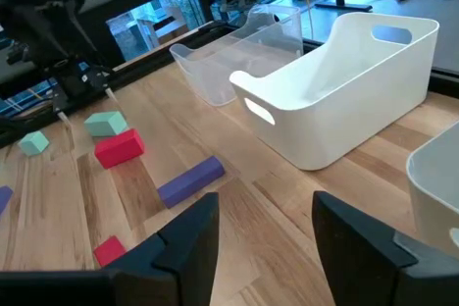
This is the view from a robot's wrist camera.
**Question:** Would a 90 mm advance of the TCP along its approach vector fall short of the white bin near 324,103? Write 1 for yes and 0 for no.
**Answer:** 1

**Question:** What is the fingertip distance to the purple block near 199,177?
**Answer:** 24.9 cm

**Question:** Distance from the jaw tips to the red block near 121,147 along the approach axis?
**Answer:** 31.7 cm

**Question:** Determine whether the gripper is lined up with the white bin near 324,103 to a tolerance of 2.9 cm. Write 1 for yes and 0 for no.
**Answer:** 0

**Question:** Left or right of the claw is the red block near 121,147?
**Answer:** Left

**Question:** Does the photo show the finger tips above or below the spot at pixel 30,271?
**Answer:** Above

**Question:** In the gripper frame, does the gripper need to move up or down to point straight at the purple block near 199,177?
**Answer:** Down

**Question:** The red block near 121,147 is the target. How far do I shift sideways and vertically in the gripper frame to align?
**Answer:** Left 17.5 cm, down 9.6 cm

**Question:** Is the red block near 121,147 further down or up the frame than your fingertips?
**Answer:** Up

